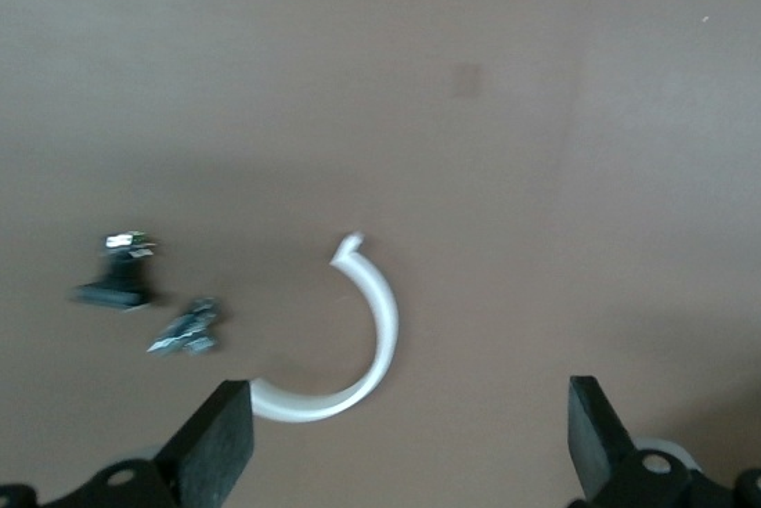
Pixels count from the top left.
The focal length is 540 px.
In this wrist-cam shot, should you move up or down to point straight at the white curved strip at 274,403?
Down.
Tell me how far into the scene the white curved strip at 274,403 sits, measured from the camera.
About 48.4 cm.
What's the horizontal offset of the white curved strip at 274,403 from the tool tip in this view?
14.7 cm to the left.
